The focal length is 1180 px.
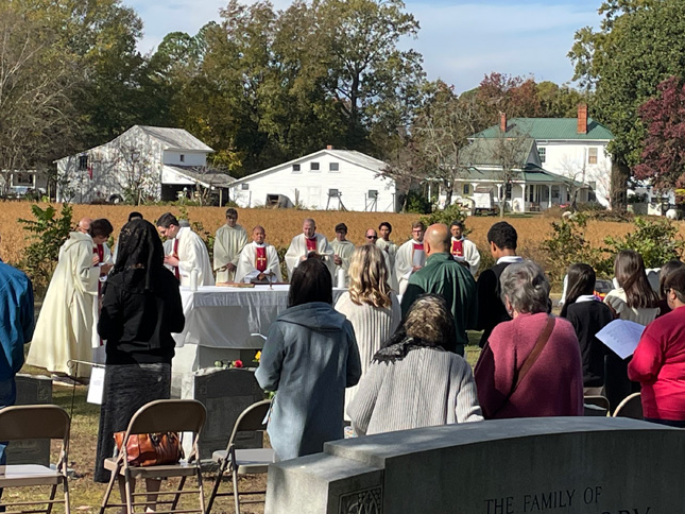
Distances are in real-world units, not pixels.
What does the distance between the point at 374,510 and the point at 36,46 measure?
68.1 m

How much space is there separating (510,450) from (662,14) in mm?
63221

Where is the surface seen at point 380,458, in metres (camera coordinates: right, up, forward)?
(0.15, -0.77, 4.54)

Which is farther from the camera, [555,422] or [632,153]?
[632,153]

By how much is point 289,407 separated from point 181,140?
72.4m

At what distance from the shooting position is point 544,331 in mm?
5653

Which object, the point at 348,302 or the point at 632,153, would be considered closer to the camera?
the point at 348,302

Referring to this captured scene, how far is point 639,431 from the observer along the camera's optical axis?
5316 millimetres

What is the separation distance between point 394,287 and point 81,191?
59.7 metres

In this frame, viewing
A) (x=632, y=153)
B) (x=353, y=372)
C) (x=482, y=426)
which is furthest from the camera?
(x=632, y=153)

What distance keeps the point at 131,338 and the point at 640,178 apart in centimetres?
6080

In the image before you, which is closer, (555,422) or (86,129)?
(555,422)

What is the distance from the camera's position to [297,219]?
44.5m

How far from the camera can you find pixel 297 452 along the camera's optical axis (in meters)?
6.28

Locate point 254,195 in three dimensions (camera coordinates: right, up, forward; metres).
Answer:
(-5.71, 3.96, 76.76)

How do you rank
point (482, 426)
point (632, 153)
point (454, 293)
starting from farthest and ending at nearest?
point (632, 153), point (454, 293), point (482, 426)

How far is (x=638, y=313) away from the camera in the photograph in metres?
8.15

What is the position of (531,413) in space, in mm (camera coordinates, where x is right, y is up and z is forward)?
(903, -749, 5646)

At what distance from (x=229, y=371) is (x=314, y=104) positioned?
70.8 meters

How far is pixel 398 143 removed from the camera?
79.2 metres

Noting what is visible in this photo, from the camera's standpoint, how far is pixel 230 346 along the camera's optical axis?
15.6m

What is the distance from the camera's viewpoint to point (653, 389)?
256 inches

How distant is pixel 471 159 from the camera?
74.5 m
